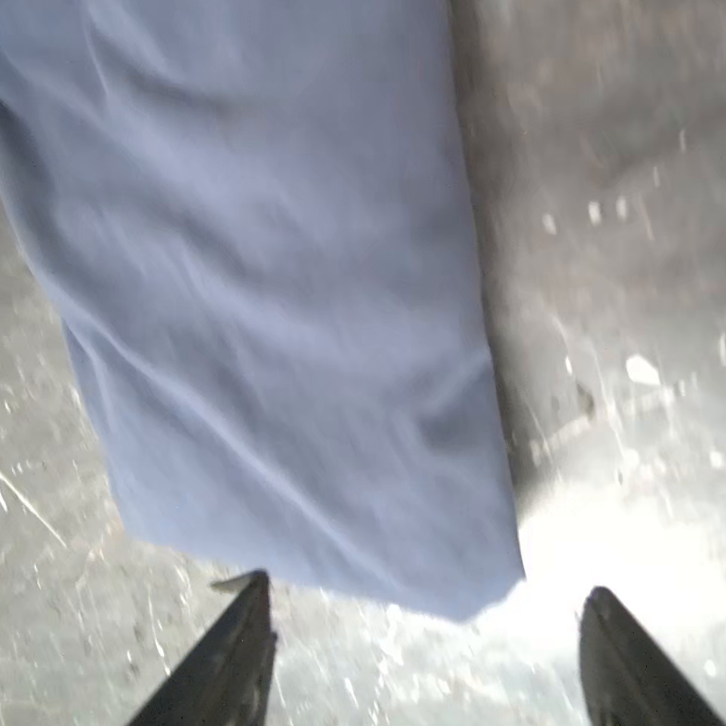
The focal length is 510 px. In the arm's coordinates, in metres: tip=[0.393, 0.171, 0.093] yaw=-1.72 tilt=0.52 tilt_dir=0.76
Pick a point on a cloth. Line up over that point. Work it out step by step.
Cloth: at (199, 26)
Where the gripper would land: (528, 440)
Offset right in the image ≈ -0.099 m
Offset up in the image ≈ 0.125 m
Image right, in the arm's axes = (cos(yaw), sin(yaw)) = (cos(-1.72), sin(-1.72)) = (-0.149, -0.989)
Image up, in the arm's axes = (-sin(yaw), cos(yaw)) = (0.989, -0.149)
Move = offset right · image right + offset up · image up = -0.099 · (-0.149, -0.989) + 0.125 · (0.989, -0.149) = (0.138, 0.079) m
Target = tip + move = (0.393, 0.171) + (0.138, 0.079) = (0.531, 0.250) m
Length of the move = √(0.138² + 0.079²) = 0.159 m
Lined up before the move (within 0.02 m)? 0.159 ≥ 0.02, so no
